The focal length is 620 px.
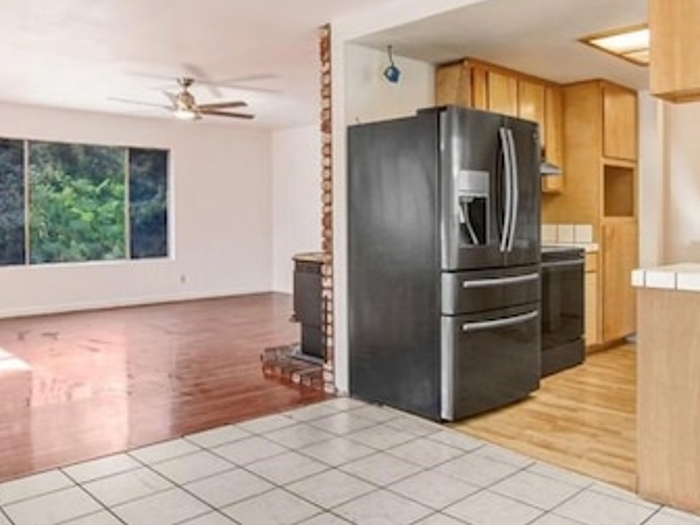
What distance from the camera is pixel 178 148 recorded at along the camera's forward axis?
8.89 meters

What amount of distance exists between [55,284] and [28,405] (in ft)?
14.0

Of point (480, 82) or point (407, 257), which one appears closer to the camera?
point (407, 257)

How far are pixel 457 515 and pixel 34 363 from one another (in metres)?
4.14

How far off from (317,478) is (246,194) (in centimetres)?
723

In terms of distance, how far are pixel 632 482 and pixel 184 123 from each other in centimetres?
772

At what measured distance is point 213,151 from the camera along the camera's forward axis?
9.27 meters

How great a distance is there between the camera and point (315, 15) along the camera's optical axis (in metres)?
4.07

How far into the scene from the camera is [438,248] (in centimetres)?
351

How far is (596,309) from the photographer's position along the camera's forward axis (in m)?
5.28

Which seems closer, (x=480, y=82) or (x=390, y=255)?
(x=390, y=255)

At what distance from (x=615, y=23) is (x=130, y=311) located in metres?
6.59

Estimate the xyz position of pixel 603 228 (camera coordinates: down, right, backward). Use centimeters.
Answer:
(-30, 219, -525)

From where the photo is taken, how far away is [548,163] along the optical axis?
5.13 meters

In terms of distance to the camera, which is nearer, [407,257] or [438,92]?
[407,257]

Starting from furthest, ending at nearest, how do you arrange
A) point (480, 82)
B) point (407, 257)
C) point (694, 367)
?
point (480, 82) → point (407, 257) → point (694, 367)

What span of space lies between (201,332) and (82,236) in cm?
278

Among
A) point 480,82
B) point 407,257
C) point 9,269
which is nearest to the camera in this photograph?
point 407,257

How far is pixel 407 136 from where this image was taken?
366 centimetres

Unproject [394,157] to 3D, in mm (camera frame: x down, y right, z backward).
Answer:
(-645, 278, -3740)

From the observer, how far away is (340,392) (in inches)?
167

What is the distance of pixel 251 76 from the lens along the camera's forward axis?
6.01 meters

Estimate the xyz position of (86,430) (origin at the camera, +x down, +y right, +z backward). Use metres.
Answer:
(0.94, -1.48, -3.62)
